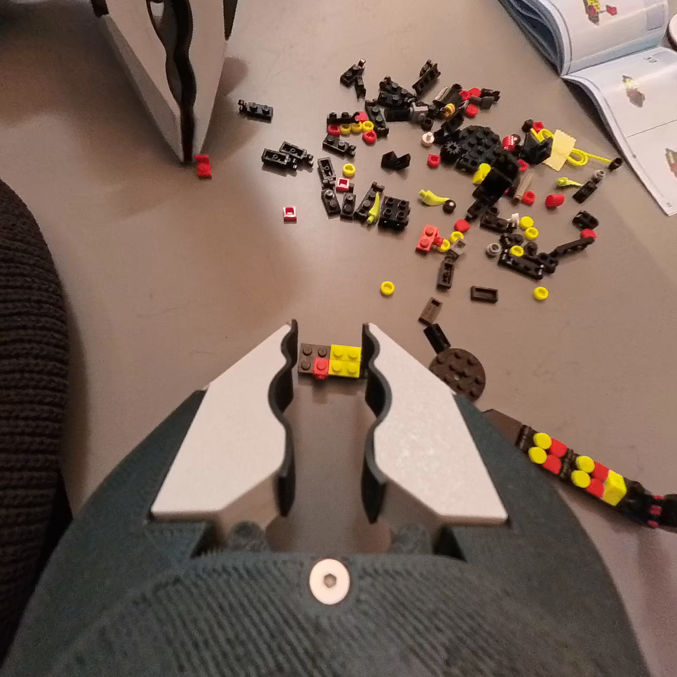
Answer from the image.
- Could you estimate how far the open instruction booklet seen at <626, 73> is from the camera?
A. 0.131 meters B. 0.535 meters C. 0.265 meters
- C. 0.265 meters
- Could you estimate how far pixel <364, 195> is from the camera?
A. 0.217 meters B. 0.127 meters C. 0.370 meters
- A. 0.217 meters
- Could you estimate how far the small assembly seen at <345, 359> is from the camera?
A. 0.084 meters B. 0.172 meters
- B. 0.172 meters
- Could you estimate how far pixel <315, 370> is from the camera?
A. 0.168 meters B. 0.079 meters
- A. 0.168 meters
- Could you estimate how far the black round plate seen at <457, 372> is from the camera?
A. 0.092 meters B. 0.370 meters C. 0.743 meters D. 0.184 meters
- D. 0.184 meters
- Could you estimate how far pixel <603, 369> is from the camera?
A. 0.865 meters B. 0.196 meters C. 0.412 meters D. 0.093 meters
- B. 0.196 meters
